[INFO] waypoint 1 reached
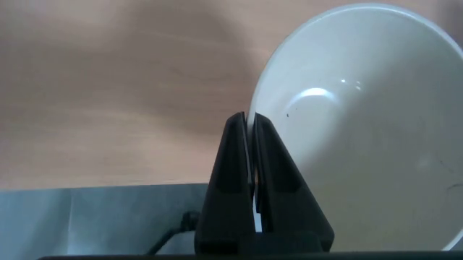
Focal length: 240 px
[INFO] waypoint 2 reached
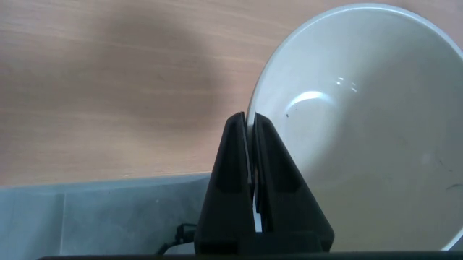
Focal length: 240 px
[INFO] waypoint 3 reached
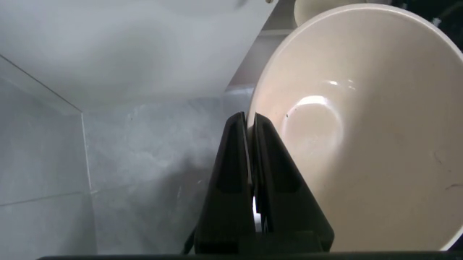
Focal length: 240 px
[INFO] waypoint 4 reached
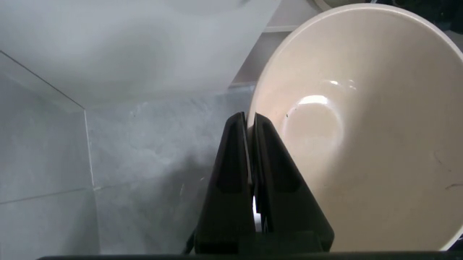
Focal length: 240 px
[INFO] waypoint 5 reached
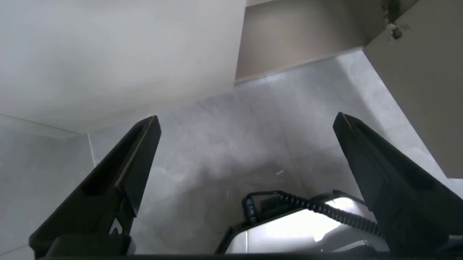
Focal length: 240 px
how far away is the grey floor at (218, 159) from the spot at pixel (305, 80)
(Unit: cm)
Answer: The estimated distance from the grey floor at (218, 159) to the spot at pixel (305, 80) is 37.2cm.
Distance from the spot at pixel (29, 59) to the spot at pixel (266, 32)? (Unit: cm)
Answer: The spot at pixel (266, 32) and the spot at pixel (29, 59) are 51.2cm apart.
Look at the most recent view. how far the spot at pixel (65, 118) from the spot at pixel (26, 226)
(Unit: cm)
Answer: The straight-line distance between the spot at pixel (65, 118) and the spot at pixel (26, 226) is 20.0cm.
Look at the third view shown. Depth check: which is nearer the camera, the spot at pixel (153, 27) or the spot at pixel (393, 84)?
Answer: Looking at the spot at pixel (153, 27) and the spot at pixel (393, 84), what sits nearer the lens is the spot at pixel (393, 84).
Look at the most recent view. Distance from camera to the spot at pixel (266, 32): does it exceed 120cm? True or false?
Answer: false
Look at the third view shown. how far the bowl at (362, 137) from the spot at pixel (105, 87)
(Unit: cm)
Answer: Measured in 3D, the distance from the bowl at (362, 137) to the spot at pixel (105, 87) is 50.3cm.
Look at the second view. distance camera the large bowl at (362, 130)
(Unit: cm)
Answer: The large bowl at (362, 130) appears at a camera distance of 19.0cm.
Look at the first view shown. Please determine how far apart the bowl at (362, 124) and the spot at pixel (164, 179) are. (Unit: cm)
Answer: The Euclidean distance from the bowl at (362, 124) to the spot at pixel (164, 179) measures 17.8cm.
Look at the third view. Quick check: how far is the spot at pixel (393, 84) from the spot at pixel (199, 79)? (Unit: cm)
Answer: The distance from the spot at pixel (393, 84) to the spot at pixel (199, 79) is 48.0cm.
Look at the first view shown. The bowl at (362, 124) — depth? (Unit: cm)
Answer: The range from the camera to the bowl at (362, 124) is 18.8cm.
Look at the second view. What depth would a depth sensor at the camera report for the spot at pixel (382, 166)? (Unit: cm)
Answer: The range from the camera to the spot at pixel (382, 166) is 18.2cm.
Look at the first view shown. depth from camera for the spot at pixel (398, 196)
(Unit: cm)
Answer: From the lens, the spot at pixel (398, 196) is about 16.7cm away.
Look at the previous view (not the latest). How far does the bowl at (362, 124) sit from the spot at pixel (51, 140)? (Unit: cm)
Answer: Measured in 3D, the distance from the spot at pixel (51, 140) to the bowl at (362, 124) is 57.4cm.
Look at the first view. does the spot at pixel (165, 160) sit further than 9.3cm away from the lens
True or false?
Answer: true
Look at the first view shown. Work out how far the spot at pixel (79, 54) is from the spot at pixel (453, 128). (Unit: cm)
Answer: Between the spot at pixel (79, 54) and the spot at pixel (453, 128), the distance is 29.4cm.
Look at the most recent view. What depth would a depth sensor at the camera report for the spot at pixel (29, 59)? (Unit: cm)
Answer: Seen from the camera, the spot at pixel (29, 59) lies at a depth of 27.0cm.
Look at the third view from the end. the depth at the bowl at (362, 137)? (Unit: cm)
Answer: By my estimate, the bowl at (362, 137) is 18.1cm from the camera.
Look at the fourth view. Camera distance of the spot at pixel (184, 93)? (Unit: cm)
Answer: By my estimate, the spot at pixel (184, 93) is 67.5cm from the camera.
